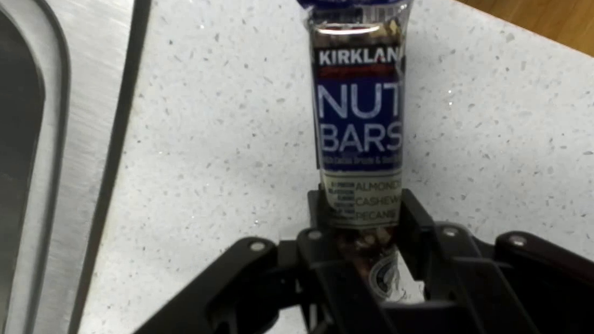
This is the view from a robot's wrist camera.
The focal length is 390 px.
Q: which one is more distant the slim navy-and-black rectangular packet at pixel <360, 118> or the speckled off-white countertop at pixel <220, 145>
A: speckled off-white countertop
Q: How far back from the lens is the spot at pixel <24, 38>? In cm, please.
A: 21.0
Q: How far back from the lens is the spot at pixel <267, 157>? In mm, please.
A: 215
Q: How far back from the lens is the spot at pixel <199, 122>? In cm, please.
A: 21.2
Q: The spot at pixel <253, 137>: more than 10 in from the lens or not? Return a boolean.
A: false
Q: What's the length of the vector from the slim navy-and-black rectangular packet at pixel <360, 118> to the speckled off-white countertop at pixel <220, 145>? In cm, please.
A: 10.0
